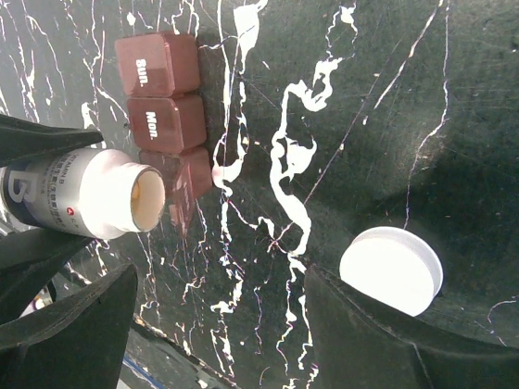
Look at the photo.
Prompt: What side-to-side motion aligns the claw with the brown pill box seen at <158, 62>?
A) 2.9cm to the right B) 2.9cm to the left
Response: B

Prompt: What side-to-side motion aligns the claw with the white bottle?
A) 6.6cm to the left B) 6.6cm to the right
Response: A

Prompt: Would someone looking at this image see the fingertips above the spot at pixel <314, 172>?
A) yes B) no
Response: B

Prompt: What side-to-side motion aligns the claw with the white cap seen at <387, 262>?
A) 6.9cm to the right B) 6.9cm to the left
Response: A

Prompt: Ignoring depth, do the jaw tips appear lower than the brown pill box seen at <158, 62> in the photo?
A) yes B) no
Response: A

